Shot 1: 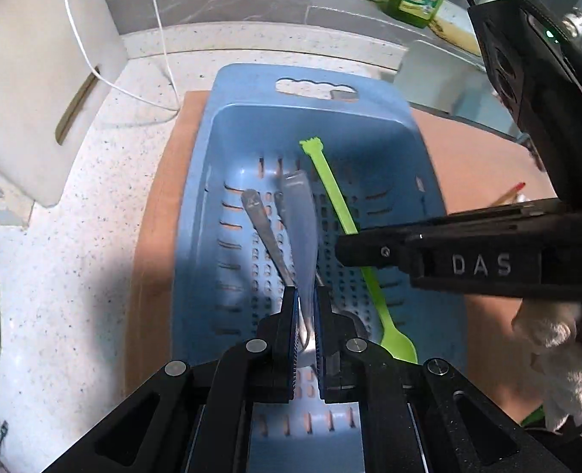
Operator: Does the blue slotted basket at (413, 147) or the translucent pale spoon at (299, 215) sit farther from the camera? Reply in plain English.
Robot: The blue slotted basket, I'd say.
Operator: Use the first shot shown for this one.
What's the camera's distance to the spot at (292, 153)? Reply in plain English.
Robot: Depth: 239 millimeters.
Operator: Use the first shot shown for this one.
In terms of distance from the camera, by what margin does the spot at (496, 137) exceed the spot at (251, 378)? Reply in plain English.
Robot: The spot at (496, 137) sits 233 millimeters further back.
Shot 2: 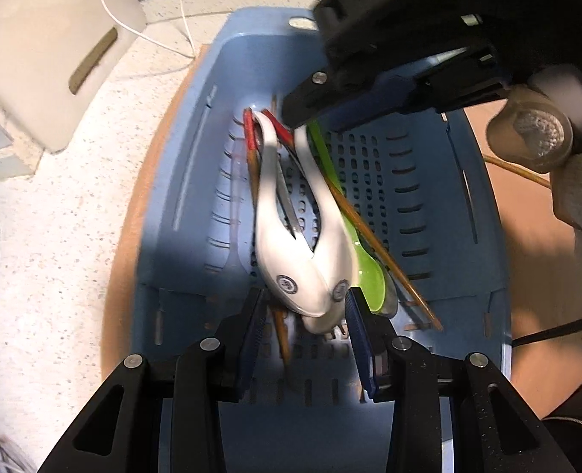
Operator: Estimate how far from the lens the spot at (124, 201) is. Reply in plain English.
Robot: 192 millimeters, roughly.
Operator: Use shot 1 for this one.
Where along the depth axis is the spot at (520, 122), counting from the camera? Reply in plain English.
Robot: Estimated at 94 millimeters.
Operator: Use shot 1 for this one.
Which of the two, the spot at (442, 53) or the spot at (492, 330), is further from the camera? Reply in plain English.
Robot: The spot at (442, 53) is the farther one.
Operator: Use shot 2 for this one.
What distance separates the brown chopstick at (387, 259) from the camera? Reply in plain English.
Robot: 168 millimeters or so.
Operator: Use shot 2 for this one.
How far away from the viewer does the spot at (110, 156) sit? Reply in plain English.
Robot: 205 millimeters.
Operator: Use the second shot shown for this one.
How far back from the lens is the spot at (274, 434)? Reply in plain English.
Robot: Maybe 136 millimeters.
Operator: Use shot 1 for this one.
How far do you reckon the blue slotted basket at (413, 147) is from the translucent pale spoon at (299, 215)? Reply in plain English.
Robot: Straight line: 133 millimeters.
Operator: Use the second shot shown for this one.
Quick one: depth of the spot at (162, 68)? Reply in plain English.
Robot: 246 millimeters or so.
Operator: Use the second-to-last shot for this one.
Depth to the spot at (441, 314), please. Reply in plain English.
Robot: That's 159 millimeters.
